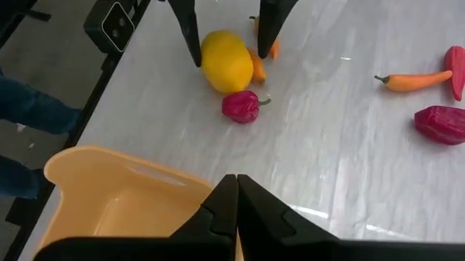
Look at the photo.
Suppose someone pokes the orange-brown plastic bin at pixel (x=130, y=197) so it slides right in the picture; does it go toward the centre or away from the centre of the frame?

Toward the centre.

Does the orange-brown plastic bin at pixel (x=130, y=197) fall inside the left half of the frame?

Yes.

